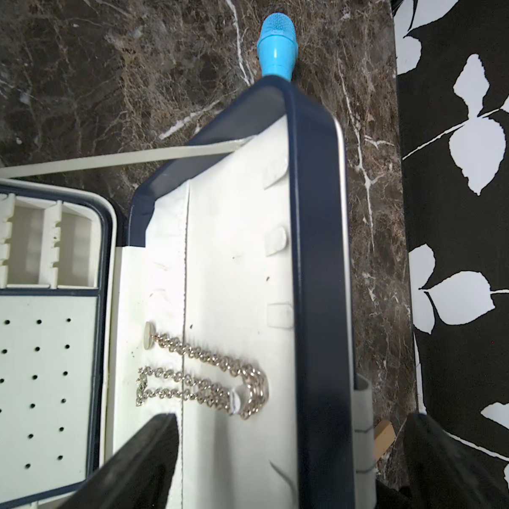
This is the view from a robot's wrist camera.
**Question:** From the fingertips, how would one move along the gripper's axes to arrive at the white strap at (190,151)? A rough figure will do.
**Answer:** Left: 0.05 metres, up: 0.07 metres, forward: 0.09 metres.

